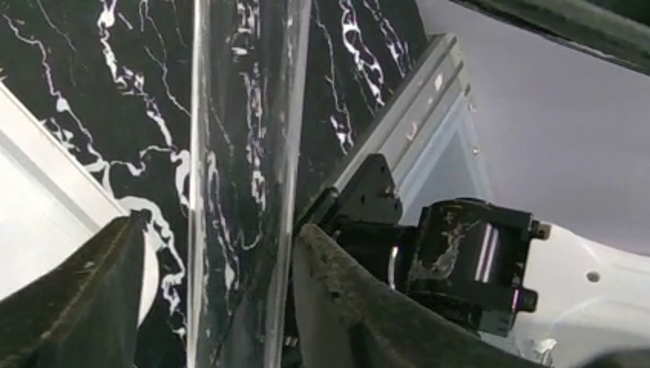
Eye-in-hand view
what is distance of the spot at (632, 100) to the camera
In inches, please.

25.8

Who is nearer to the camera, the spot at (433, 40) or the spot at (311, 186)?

spot at (311, 186)

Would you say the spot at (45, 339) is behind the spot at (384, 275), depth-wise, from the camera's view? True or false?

false

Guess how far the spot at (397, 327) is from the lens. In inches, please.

3.5

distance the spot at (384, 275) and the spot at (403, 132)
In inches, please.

7.5

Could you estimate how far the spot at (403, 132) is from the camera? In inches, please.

24.4

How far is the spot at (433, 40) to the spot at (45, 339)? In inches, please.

25.1

